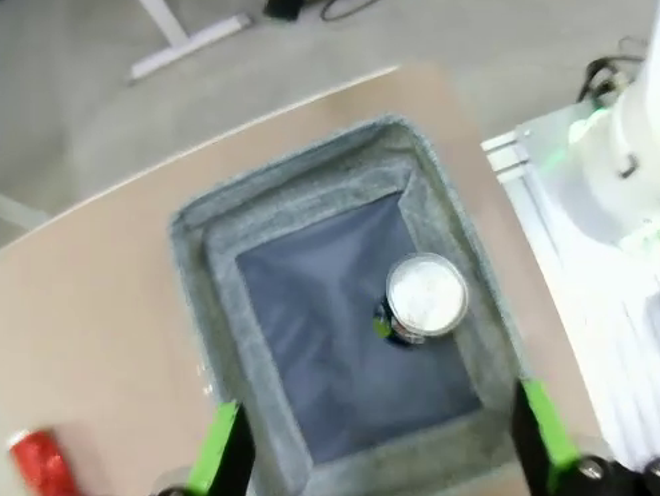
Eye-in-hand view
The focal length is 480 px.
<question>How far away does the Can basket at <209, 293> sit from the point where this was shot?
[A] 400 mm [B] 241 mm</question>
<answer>A</answer>
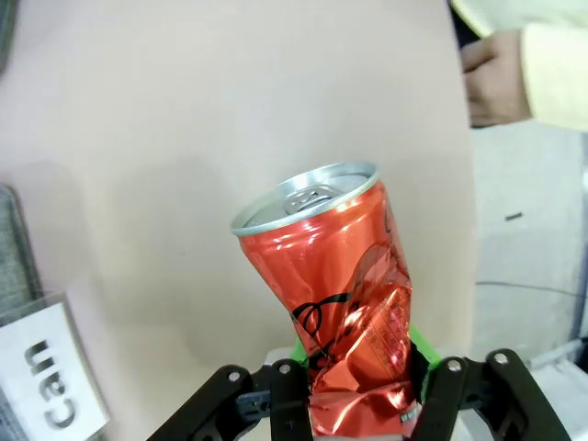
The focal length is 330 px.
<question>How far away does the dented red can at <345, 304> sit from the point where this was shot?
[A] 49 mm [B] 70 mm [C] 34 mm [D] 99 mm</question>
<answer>D</answer>
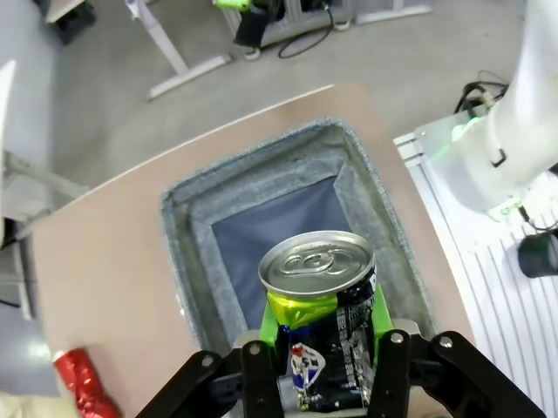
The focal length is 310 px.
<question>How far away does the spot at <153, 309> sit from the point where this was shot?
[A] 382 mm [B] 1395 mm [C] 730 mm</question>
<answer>A</answer>
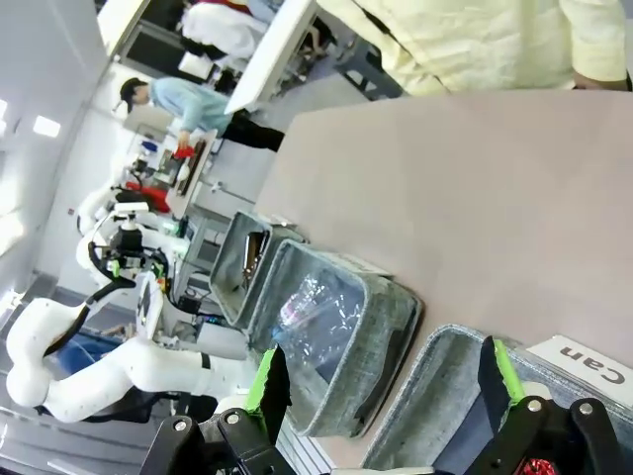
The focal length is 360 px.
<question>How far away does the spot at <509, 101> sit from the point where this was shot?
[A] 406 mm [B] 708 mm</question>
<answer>A</answer>
